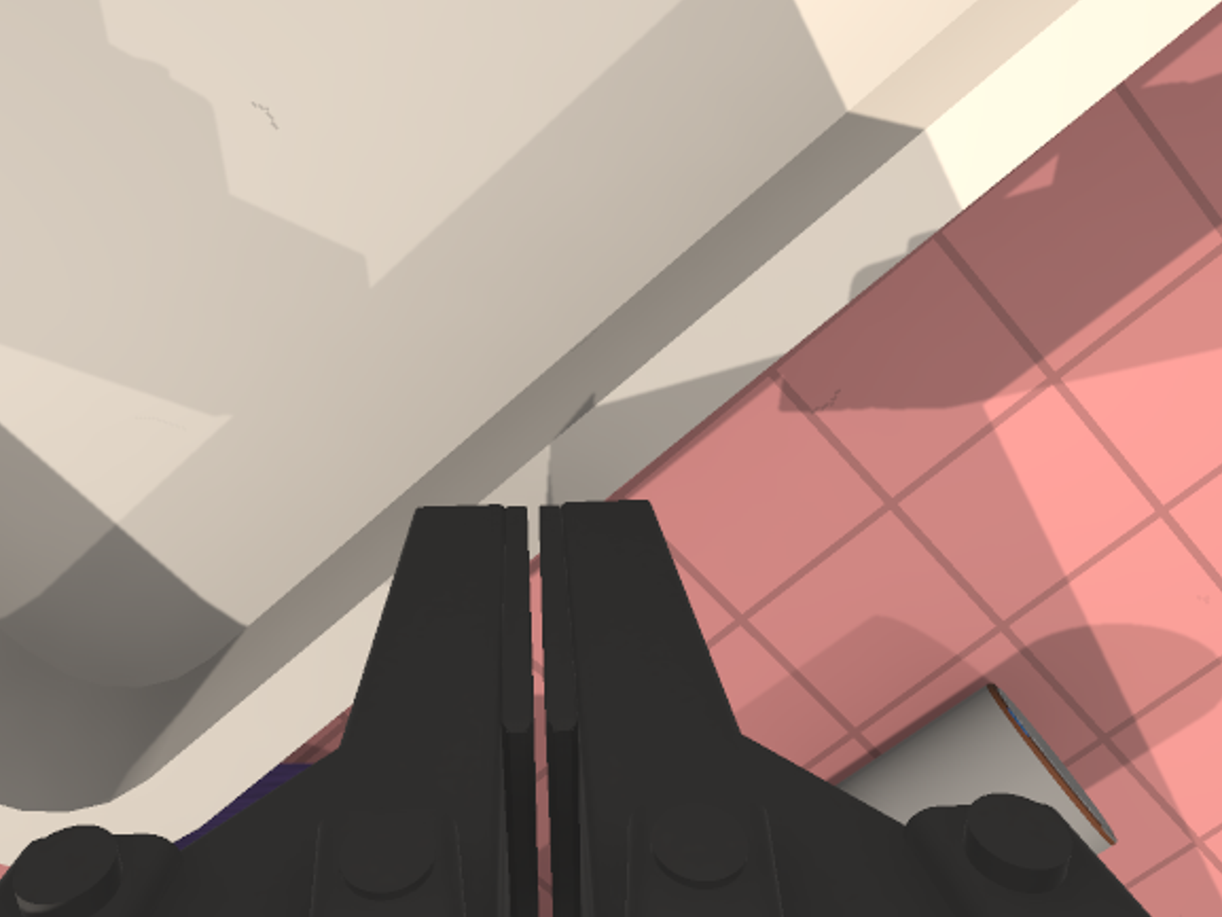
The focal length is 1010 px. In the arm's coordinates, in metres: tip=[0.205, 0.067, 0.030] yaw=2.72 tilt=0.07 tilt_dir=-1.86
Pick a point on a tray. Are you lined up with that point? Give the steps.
Tray: at (354, 212)
Going straight down, the gripper lands at: (534, 538)
Offset right in the picture ≈ -0.018 m
Offset up in the picture ≈ 0.028 m
Picture right, in the arm's axes = (cos(yaw), sin(yaw)) = (cos(2.72), sin(2.72)) = (-0.912, 0.409)
Picture up, in the arm's axes = (-sin(yaw), cos(yaw)) = (-0.409, -0.912)
Move = offset right × picture right + offset up × picture up = -0.018 × (-0.912, 0.409) + 0.028 × (-0.409, -0.912) = (0.005, -0.033) m
Target = tip + move = (0.205, 0.067) + (0.005, -0.033) = (0.210, 0.034) m
Length of the move = √(0.005² + (-0.033)²) = 0.033 m
Lined up (within 0.02 m)? 0.033 ≥ 0.02, so no
